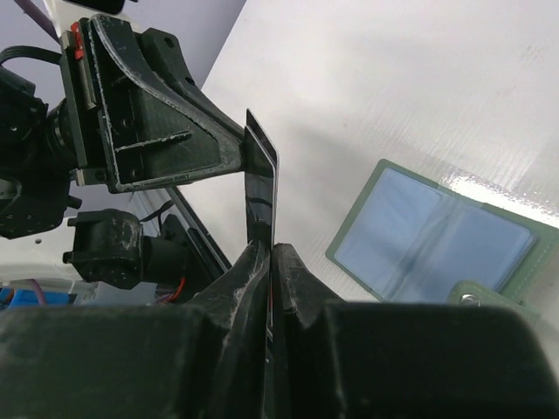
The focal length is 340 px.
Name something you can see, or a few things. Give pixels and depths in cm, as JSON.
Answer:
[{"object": "black card", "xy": [260, 196], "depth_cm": 14.9}, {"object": "white table", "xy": [394, 78], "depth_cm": 32.3}]

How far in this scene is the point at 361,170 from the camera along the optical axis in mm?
322

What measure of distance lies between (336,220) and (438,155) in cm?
10.5

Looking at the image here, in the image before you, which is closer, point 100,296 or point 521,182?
point 521,182

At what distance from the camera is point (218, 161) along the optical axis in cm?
17.2

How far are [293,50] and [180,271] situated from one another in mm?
336

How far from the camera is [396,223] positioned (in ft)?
0.924

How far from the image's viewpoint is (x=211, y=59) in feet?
2.226

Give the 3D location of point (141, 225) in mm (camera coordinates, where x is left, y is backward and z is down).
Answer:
(177, -445, 24)

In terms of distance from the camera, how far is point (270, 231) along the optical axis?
0.137 metres

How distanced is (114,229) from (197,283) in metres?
0.126

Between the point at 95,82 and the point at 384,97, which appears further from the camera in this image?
the point at 384,97

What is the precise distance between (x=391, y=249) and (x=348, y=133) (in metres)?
0.129

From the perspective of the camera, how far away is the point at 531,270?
210mm

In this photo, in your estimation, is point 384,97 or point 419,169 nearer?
point 419,169

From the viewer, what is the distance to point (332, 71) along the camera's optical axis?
387 millimetres

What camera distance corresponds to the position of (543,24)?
0.798 feet

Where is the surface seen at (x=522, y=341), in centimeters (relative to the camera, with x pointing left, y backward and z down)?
(-2.3, -3.2, 1.3)
